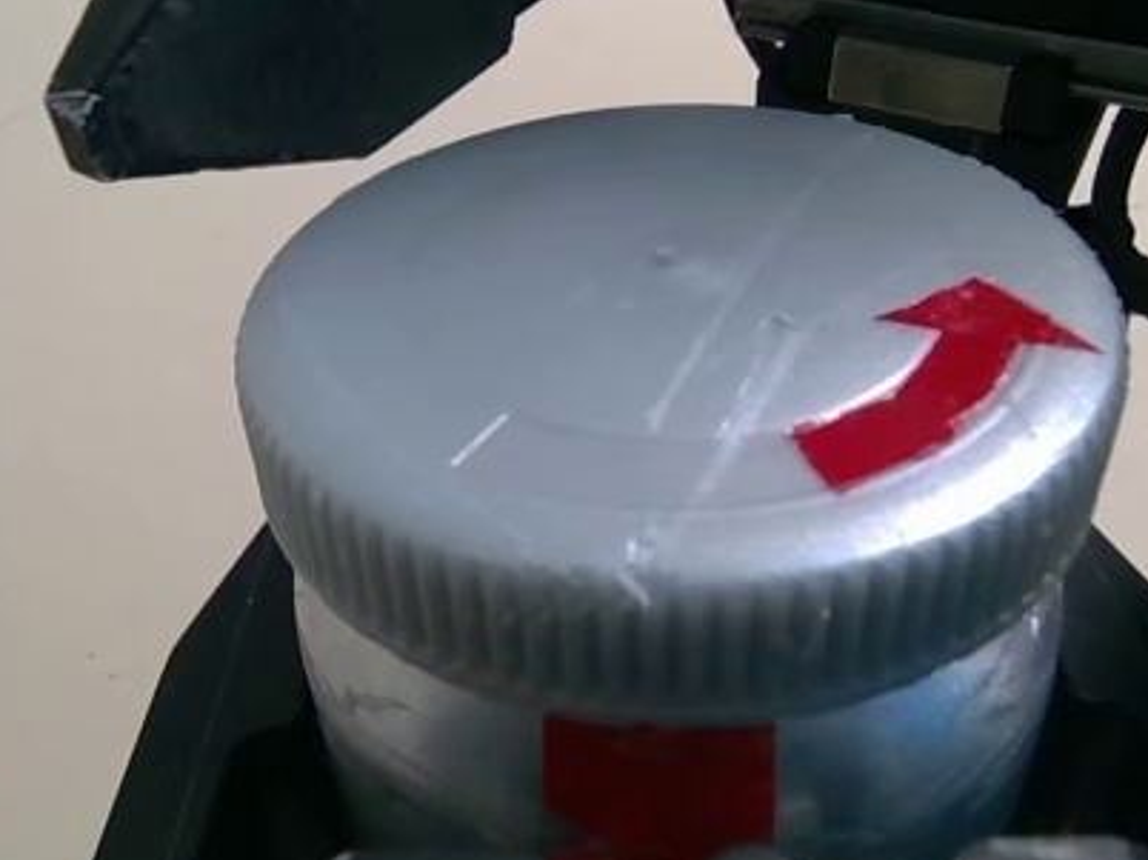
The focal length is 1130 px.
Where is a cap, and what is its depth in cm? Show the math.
Location: (652, 344)
Edges: (244, 414), (1118, 414)
Apparent span = 1118 - 244 = 874 px
True span ≈ 5.5 cm
Depth = focal length × true span / apparent span = 1130 × 5.5 / 874 = 7.1 cm
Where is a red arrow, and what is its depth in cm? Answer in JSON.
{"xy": [935, 384], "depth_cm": 7.0}
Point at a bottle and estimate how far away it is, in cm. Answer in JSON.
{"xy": [412, 715], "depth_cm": 7.3}
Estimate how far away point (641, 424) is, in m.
0.068
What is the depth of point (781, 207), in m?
0.088
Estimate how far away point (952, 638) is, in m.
0.065
